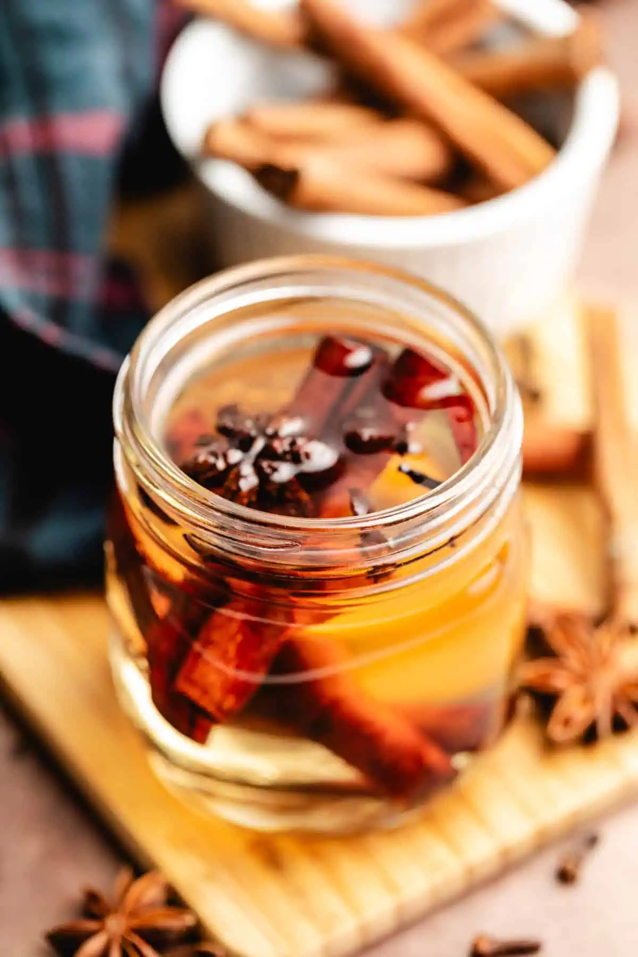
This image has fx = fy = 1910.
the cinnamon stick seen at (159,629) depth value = 36 cm.
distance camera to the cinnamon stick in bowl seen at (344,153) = 46 cm.
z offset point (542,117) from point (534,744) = 9 cm.
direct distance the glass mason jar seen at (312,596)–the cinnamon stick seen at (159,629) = 4 cm.
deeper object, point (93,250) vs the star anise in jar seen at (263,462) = Point (93,250).
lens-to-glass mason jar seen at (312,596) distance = 34 cm.
